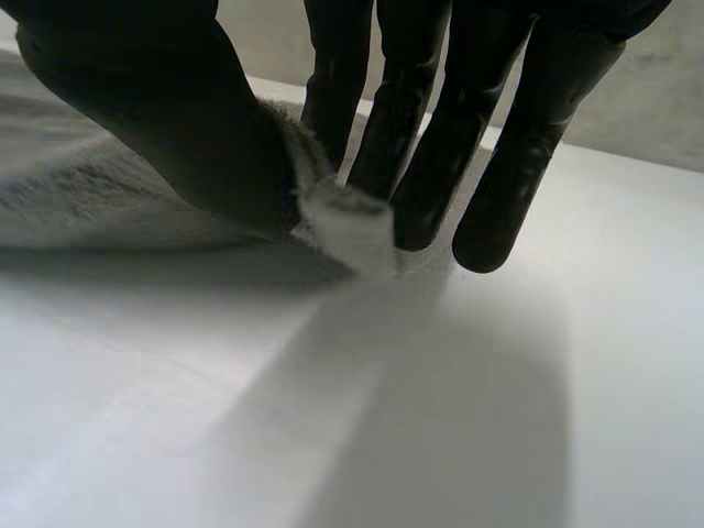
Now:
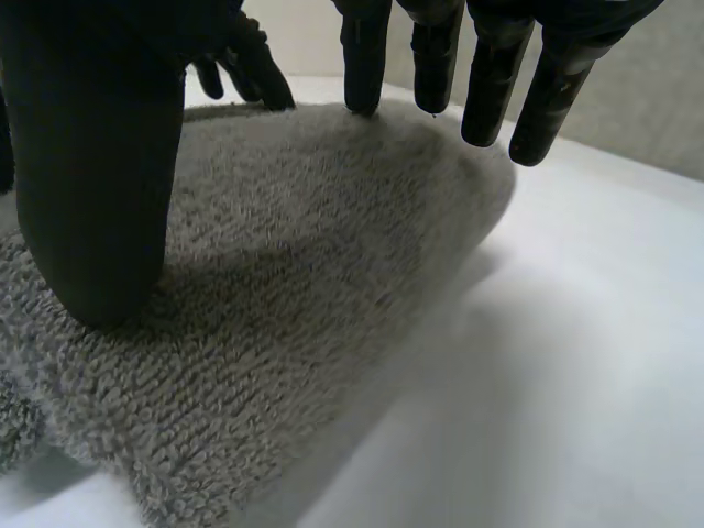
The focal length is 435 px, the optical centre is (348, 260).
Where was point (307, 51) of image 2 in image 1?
out of view
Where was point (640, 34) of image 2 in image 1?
out of view
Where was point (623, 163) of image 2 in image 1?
[294, 89]
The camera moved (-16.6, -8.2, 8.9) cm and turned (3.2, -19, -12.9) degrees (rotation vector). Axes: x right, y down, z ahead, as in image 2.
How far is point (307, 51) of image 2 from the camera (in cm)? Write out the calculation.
In image 1: out of view, so can't triangulate
Depth by eye ≈ 79.7 cm
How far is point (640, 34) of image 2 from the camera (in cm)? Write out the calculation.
In image 1: out of view, so can't triangulate
Depth by eye ≈ 53.9 cm
